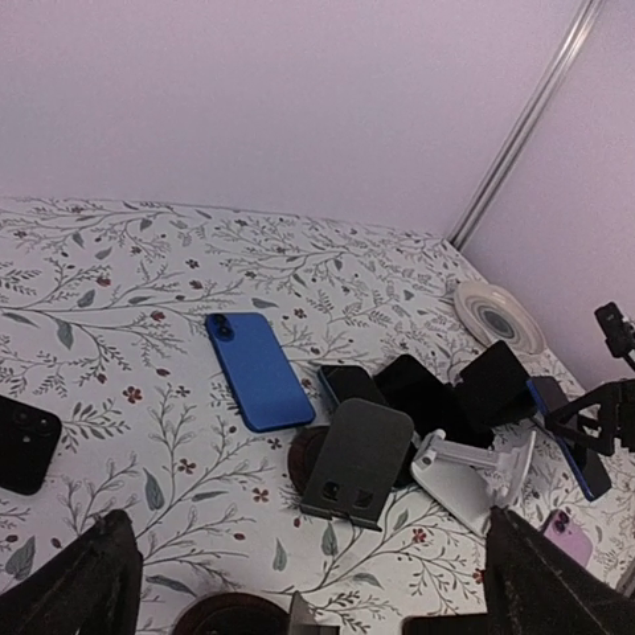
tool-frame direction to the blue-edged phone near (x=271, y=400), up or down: down
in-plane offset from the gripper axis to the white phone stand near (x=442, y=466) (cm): 12.7 right and 22.4 down
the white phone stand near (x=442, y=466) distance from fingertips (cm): 35.4
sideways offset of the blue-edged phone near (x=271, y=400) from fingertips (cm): 3.7 left
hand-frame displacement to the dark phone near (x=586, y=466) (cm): 27.3 right, 21.2 down and 20.9 forward
